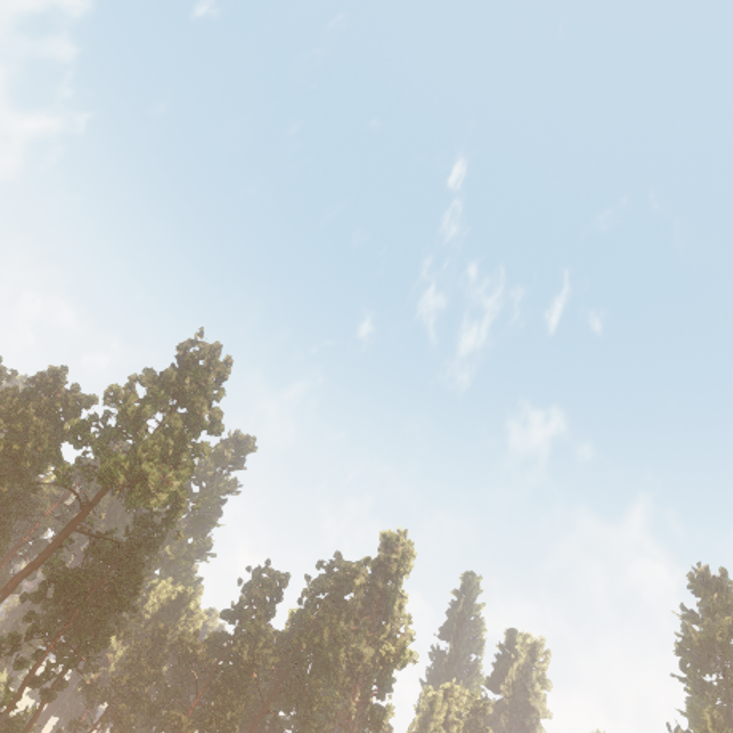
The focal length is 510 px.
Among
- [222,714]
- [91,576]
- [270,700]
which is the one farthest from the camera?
[270,700]

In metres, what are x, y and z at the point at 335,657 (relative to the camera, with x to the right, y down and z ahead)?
(-5.30, 43.79, 78.83)

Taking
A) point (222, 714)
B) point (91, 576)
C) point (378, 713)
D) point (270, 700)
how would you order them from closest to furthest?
1. point (91, 576)
2. point (222, 714)
3. point (270, 700)
4. point (378, 713)

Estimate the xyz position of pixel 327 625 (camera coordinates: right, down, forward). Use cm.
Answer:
(-625, 3749, 7555)

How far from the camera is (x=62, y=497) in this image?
2962 inches

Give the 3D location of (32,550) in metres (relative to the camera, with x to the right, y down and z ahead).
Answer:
(-48.57, 26.41, 71.08)

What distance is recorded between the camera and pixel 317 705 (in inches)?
2629

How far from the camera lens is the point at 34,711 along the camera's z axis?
196 feet

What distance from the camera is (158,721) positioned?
2534 inches

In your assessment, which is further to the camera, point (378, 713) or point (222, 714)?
point (378, 713)

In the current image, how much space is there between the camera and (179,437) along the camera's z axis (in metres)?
64.9

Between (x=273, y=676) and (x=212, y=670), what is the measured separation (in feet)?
43.1

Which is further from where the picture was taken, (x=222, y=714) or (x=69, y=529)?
(x=222, y=714)

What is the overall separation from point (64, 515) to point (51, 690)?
25.9m

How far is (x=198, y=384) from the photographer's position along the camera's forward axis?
71.6m

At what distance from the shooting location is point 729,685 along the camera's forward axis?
8274 centimetres

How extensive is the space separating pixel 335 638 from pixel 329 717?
40.8ft

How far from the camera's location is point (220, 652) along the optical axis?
72.0 meters

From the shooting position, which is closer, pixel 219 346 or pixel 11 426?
pixel 11 426

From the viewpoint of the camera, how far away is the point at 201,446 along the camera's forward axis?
66.6m

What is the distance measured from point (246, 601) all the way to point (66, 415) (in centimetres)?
3583

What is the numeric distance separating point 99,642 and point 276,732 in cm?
3228

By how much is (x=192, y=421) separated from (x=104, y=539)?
685 inches
